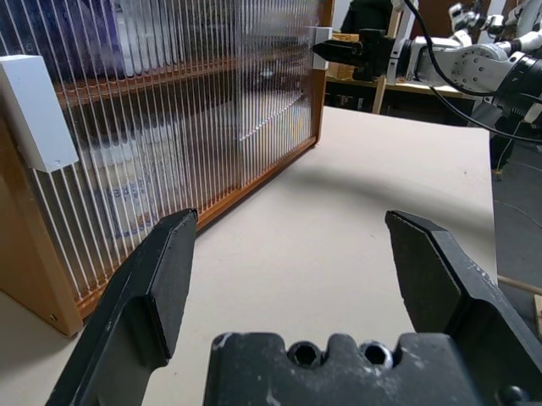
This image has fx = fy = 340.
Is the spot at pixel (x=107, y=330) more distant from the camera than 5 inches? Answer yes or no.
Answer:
no
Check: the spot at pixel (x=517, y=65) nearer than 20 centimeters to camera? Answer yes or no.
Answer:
no
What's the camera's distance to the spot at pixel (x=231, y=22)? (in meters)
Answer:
~0.319 meters
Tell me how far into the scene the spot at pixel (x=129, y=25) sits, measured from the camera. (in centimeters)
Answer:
~23.2 centimeters
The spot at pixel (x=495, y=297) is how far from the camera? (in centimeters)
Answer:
~6.7 centimeters
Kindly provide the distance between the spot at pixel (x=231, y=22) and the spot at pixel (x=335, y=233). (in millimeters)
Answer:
~237 millimeters
